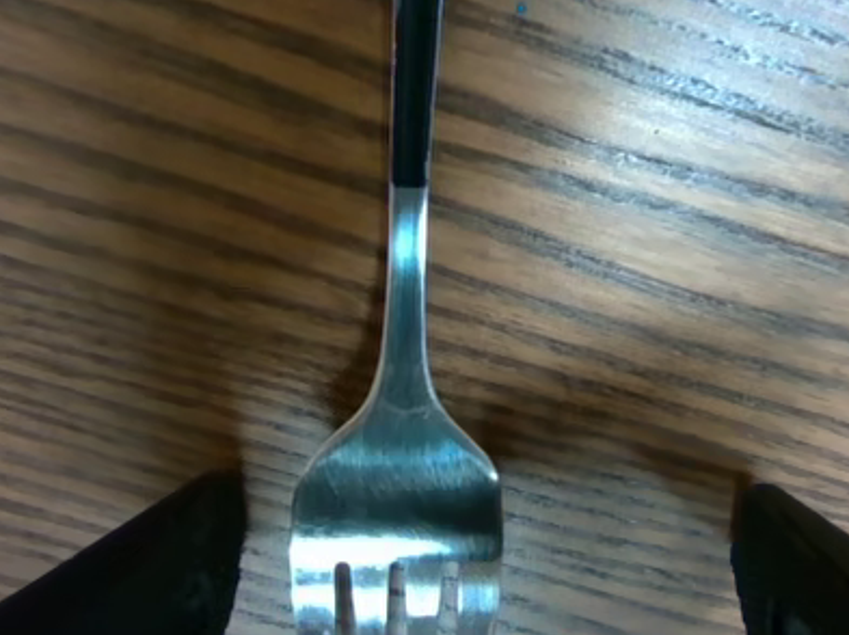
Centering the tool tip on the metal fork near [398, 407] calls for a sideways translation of 11 mm to the left.
